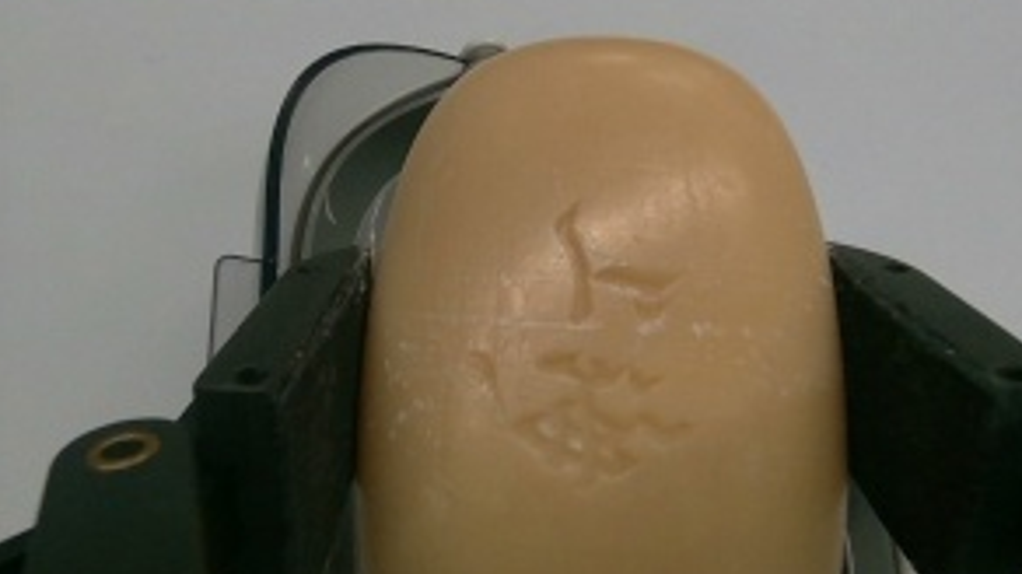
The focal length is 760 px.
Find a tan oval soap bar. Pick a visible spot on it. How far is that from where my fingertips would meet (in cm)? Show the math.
Where the fingertips would meet: at (576, 306), depth ≈ 11.4 cm
Tan oval soap bar: at (607, 421), depth ≈ 7.6 cm
Ahead = object depth - fingertip depth = 7.6 - 11.4 = -3.8 cm
Right of the fingertips ≈ 0.0 cm
Down from the fingertips ≈ 0.9 cm
Straight-line distance = sqrt(ahead^2 + right^2 + down^2) = sqrt((-3.8)^2 + 0.0^2 + 0.9^2) = 3.9 cm
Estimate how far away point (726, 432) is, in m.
0.08
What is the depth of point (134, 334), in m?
0.17
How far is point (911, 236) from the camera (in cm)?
18.6
